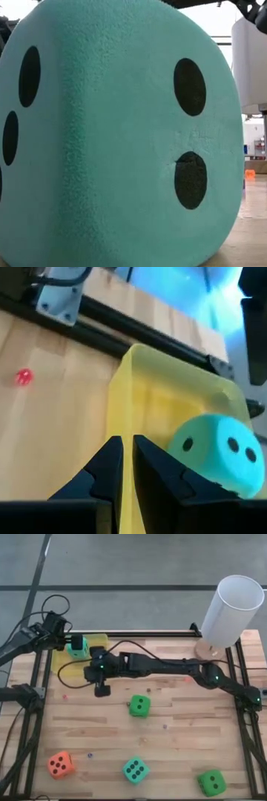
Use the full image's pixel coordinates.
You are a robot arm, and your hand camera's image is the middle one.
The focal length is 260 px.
Which direction and how far sideways to align the fingertips with the die at (x=219, y=455)?
=> right: 103 mm
Is the gripper going to be short of the die at (x=219, y=455) even after moving 52 mm in the direction it points? Reply YES or NO.
=> YES
In the wrist-mounted camera's picture, how far above or below the tool's aim does the die at (x=219, y=455) appear?
=> down: 82 mm
